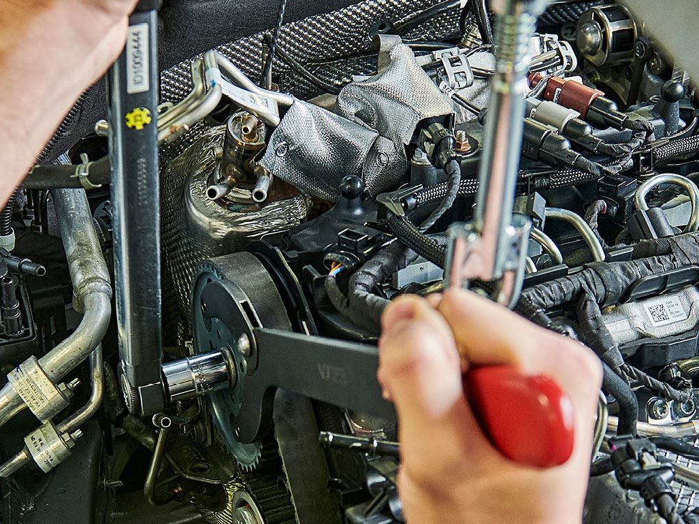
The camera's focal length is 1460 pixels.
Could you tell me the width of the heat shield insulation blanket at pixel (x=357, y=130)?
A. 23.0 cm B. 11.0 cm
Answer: B
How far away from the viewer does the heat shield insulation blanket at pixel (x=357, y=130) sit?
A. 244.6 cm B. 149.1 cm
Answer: B
